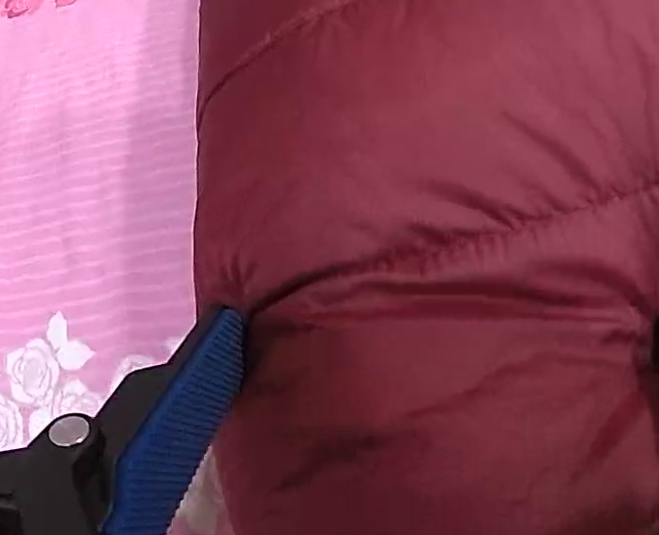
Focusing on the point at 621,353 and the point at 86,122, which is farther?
the point at 86,122

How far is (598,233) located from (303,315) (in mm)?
58

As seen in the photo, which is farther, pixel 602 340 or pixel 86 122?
pixel 86 122

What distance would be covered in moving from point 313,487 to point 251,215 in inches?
2.18

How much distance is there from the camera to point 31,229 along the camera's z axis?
0.204 m

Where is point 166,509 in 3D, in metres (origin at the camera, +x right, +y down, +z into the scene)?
(-0.026, 0.038, 0.084)

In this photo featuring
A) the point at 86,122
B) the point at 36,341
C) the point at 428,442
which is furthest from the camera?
the point at 86,122

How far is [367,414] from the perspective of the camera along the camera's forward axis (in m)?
0.102

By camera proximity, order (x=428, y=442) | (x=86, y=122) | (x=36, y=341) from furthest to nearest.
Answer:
1. (x=86, y=122)
2. (x=36, y=341)
3. (x=428, y=442)

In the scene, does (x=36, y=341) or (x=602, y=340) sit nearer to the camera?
(x=602, y=340)

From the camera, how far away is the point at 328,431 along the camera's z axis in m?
0.105

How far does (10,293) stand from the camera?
7.65 inches

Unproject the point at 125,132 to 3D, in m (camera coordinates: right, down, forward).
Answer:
(-0.081, -0.048, 0.219)

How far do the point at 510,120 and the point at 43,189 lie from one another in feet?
0.591

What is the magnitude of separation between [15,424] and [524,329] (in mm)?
163

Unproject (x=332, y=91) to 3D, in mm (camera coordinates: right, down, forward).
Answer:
(0, -36, 120)

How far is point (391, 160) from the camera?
0.364ft

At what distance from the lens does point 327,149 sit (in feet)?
0.382

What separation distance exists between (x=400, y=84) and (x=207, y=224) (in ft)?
0.177

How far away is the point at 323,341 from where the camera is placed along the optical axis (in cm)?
10.9

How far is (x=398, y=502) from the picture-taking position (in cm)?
9.6

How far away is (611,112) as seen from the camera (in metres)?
0.105

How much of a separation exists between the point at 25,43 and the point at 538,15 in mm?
250
